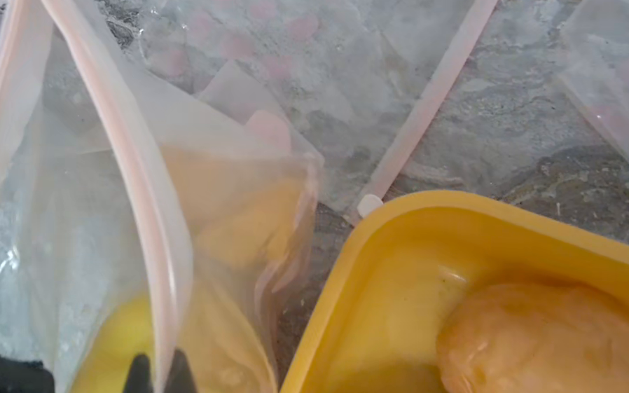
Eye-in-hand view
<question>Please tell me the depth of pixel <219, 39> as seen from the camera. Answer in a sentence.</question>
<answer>It's about 38.5 centimeters away.</answer>
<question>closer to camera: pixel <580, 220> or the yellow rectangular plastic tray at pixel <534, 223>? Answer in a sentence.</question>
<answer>I'd say the yellow rectangular plastic tray at pixel <534, 223>.</answer>
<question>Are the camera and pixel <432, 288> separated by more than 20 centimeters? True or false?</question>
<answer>True.</answer>
